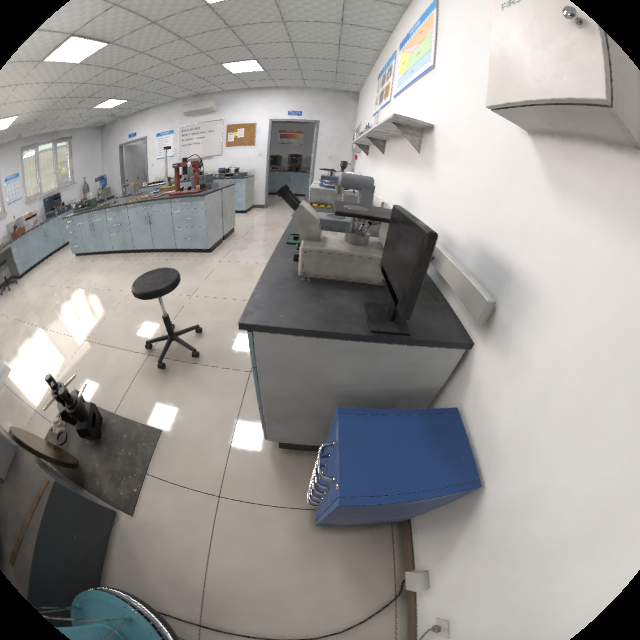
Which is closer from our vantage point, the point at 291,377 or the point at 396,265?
the point at 396,265

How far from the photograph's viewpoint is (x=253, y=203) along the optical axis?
5.085 m

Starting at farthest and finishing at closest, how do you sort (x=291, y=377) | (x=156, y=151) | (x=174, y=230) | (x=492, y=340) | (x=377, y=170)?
1. (x=156, y=151)
2. (x=174, y=230)
3. (x=377, y=170)
4. (x=291, y=377)
5. (x=492, y=340)

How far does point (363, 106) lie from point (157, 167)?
502.7 centimetres

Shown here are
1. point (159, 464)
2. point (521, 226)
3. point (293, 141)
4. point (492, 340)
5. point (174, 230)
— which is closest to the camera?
point (521, 226)

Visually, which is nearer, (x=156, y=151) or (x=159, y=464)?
(x=159, y=464)

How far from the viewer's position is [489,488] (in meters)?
0.432

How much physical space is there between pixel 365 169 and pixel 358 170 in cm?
72.0

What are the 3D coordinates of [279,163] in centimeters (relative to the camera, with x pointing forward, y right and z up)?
(640.5, -124.7, 481.8)

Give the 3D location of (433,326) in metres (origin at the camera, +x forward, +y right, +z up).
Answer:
(0.701, 0.351, -0.020)

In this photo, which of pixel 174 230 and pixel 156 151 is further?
pixel 156 151

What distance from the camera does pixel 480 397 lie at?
584mm

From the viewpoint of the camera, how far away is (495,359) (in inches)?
21.50

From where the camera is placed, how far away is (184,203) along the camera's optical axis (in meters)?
2.398

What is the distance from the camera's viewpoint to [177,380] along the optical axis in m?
1.342

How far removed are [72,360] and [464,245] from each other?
2.631 meters

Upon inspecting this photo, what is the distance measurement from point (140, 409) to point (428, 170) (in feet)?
6.798

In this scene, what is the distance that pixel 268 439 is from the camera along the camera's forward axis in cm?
104.8

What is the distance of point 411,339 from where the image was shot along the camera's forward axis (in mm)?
644

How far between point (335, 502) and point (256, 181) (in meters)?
5.810

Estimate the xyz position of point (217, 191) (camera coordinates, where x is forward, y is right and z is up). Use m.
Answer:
(2.707, -1.342, 1.682)

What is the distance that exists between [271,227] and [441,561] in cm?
441.3

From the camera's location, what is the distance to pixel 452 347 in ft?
2.167
